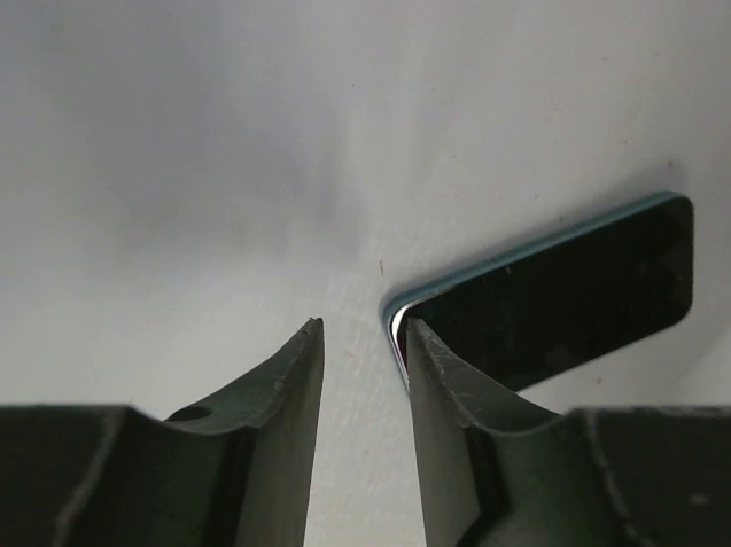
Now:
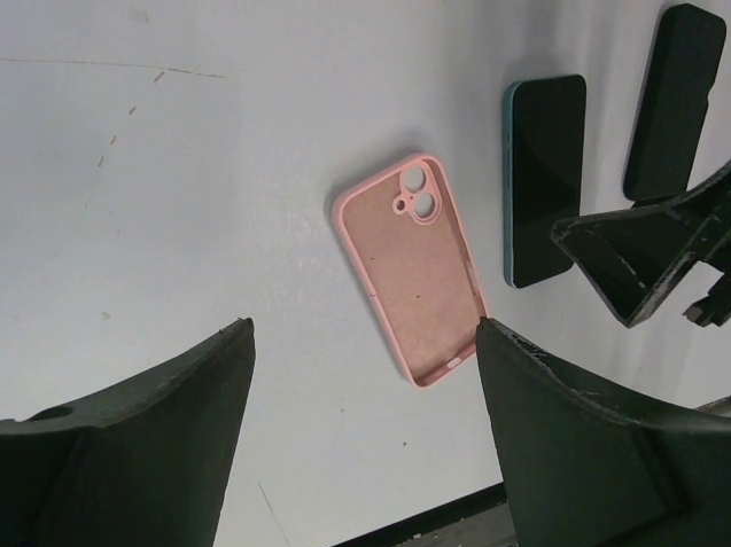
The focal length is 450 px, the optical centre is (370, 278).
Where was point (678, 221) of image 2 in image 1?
moved
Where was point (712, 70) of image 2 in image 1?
out of view
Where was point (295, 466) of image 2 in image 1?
out of view
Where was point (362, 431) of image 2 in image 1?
out of view
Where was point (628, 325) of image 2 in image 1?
moved
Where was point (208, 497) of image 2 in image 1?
on the gripper
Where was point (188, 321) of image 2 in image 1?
out of view
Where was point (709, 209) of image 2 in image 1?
moved
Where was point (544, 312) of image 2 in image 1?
out of view
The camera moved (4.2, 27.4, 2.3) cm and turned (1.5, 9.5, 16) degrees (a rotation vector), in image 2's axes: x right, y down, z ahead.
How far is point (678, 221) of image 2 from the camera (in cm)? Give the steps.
In image 1: it moved, so can't triangulate
Estimated depth ≈ 21.5 cm
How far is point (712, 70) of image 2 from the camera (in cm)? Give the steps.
In image 1: out of view, so can't triangulate
Estimated depth ≈ 37.3 cm
